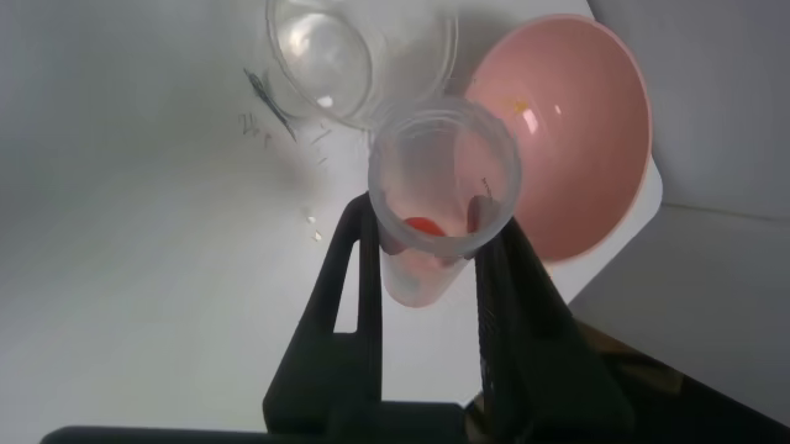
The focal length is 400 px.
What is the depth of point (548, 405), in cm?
6.7
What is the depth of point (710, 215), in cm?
37.3
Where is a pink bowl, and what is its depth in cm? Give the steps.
Position in the image: (558, 82)
Edge pixels: (528, 23), (613, 230)
Span in the image = √((613 − 528)² + (230 − 23)²) = 224 px
Real span ≈ 14.4 cm
Distance from the camera = focal length × real span ÷ span in the image = 400 × 14.4 ÷ 224 = 25.7 cm
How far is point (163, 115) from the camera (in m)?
0.23
